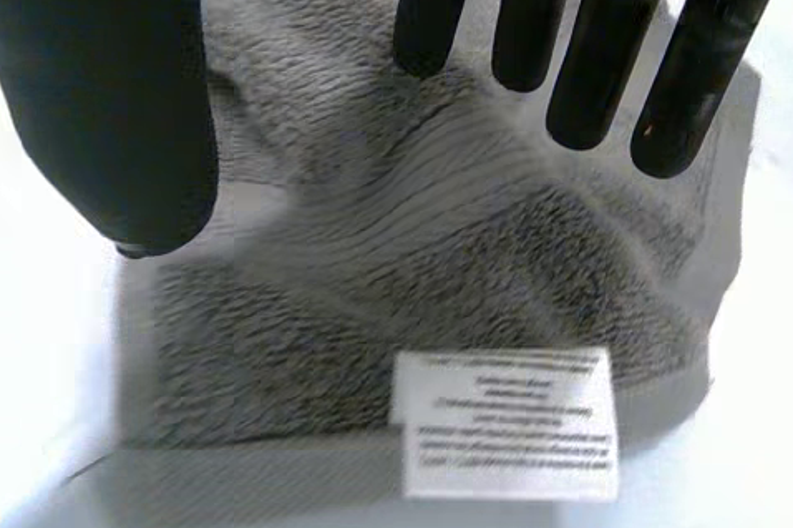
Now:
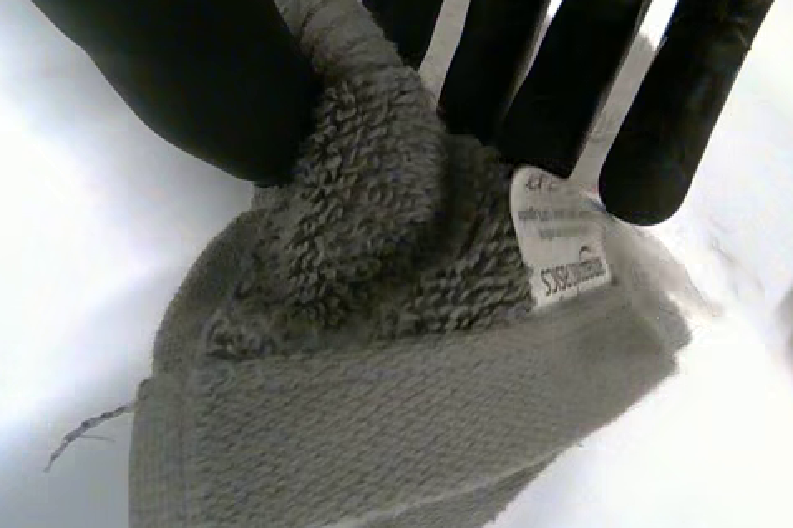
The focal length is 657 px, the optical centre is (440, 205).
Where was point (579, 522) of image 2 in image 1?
[698, 414]
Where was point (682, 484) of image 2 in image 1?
[780, 357]
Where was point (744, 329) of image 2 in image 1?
[779, 203]
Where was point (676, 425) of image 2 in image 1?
[752, 303]
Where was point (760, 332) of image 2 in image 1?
out of view
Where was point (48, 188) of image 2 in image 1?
[24, 183]
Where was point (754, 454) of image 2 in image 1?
out of view
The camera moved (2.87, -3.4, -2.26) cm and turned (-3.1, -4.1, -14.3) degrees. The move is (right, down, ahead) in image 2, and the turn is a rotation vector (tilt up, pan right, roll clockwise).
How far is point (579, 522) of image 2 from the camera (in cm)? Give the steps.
Match in image 1: (698, 414)
Lens distortion: small
Without the rotation = (698, 414) rotated by (3.1, 4.1, 14.3) degrees = (691, 444)
Parallax in x = 691 - 579 = 112 px
Pixels from centre = 691 - 440 = 251 px
Depth = (focal length * move right - pixels from centre * move ahead) / parallax = (657 * 2.87 - 251 * (-2.26)) / 112 = (1885.59 - (-567.26)) / 112 = 2452.85 / 112 = 21.9 cm
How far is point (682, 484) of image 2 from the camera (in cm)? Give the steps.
Match in image 1: (780, 357)
Lens distortion: small
Without the rotation = (780, 357) rotated by (3.1, 4.1, 14.3) degrees = (790, 412)
Parallax in x = 790 - 682 = 108 px
Pixels from centre = 790 - 440 = 350 px
Depth = (focal length * move right - pixels from centre * move ahead) / parallax = (657 * 2.87 - 350 * (-2.26)) / 108 = (1885.59 - (-791)) / 108 = 2676.59 / 108 = 24.8 cm
